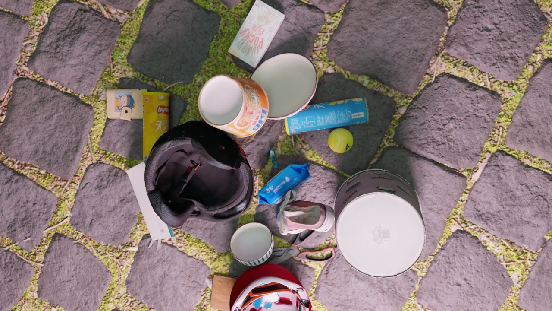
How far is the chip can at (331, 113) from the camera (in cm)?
102.2
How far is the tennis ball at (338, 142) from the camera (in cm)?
102.7
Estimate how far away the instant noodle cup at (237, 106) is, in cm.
94.0
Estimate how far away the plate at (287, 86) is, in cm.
100.7
